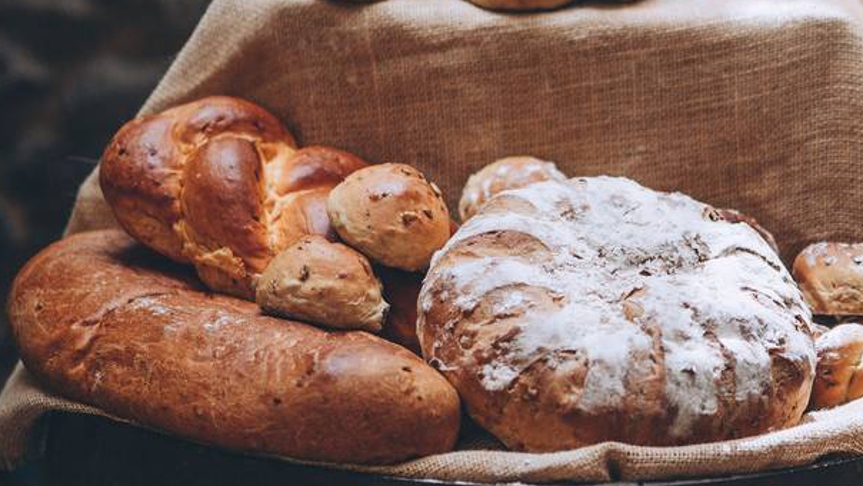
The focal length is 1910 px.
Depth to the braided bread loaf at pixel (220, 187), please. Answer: ~120.4 centimetres
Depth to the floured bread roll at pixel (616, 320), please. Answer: ~110.9 centimetres
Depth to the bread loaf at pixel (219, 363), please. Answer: ~110.9 centimetres
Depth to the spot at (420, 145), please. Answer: ~133.8 centimetres
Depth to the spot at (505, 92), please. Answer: ~131.6 centimetres
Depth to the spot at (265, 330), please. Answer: ~113.1 centimetres
